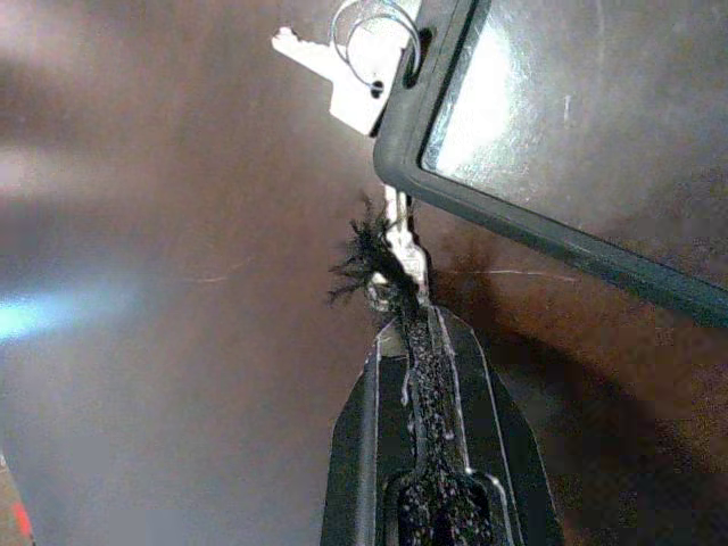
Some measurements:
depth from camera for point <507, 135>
Maybe 9.6 cm.
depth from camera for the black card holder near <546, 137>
Maybe 9.1 cm.
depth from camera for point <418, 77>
Maybe 10.5 cm.
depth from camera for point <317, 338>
Maybe 15.3 cm.
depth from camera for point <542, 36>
Maybe 8.9 cm.
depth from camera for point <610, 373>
Maybe 9.5 cm.
